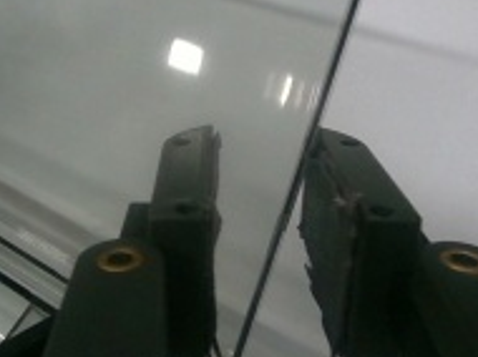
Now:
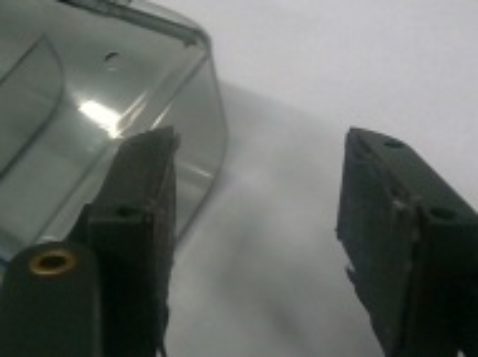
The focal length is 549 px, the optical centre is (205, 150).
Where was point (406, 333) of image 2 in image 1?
on the gripper
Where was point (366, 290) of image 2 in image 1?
on the gripper
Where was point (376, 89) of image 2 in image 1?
hidden
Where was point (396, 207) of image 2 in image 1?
on the gripper
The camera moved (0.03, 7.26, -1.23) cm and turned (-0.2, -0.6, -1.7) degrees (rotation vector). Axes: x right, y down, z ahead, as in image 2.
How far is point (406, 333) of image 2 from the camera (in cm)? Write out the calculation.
In image 1: it moves with the camera, so can't triangulate
Depth ≈ 7.7 cm
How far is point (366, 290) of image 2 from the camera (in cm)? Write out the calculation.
In image 1: it moves with the camera, so can't triangulate
Depth ≈ 9.1 cm
